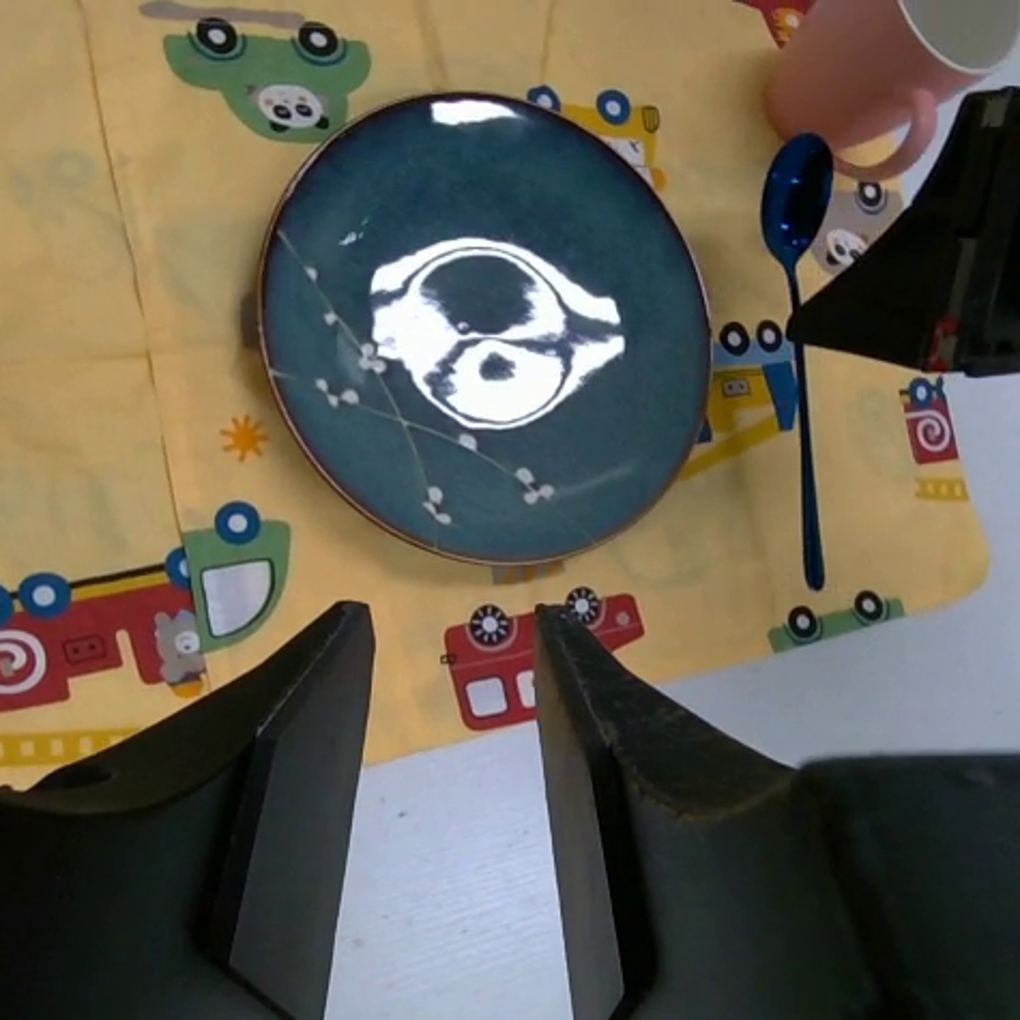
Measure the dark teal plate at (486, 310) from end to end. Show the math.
Actual size: about 21.3 cm
Endpoints: (484, 95), (484, 561)
Size in pixels = 561 - 95 = 466 px
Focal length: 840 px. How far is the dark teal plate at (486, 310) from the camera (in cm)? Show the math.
Depth = focal length * actual size / size in pixels = 840 * 21.3 / 466 = 38.4 cm
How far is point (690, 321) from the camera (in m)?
0.41
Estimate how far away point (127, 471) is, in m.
0.34
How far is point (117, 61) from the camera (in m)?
0.35
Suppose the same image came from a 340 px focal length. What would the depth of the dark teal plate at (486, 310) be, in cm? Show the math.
Depth = focal length * actual size / size in pixels = 340 * 21.3 / 466 = 15.5 cm
